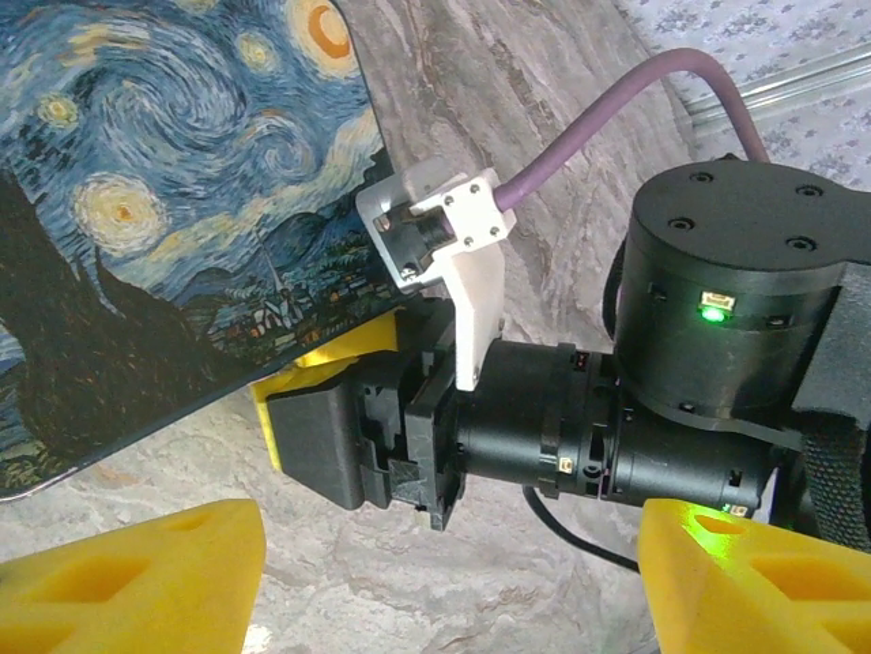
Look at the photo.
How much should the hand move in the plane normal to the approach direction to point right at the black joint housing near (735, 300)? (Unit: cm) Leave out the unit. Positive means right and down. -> (6.8, -2.3)
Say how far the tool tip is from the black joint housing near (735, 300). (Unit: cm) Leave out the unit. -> 8.7
